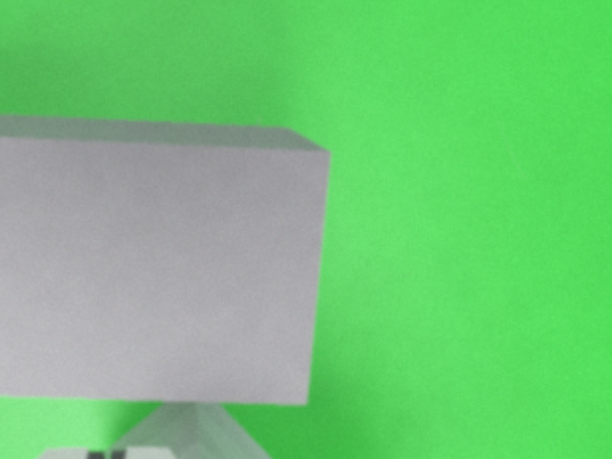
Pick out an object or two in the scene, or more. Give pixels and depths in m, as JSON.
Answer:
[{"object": "block", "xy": [34, 255], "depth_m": 0.116}]

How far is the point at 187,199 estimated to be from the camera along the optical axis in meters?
0.119

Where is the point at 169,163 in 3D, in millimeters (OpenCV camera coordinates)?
(-23, -11, 117)

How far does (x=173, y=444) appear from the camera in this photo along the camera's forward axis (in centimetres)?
15.3

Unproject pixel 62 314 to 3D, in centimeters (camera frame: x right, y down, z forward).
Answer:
(-4.2, 1.5, 11.9)

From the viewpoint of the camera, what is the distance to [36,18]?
6.02 inches

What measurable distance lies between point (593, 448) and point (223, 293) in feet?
0.425

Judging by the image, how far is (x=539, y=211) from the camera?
183 mm

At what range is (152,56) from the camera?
0.159m

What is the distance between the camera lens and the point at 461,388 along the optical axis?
191 mm

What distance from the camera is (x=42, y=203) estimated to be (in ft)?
0.375

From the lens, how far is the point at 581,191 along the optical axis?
18.4 centimetres
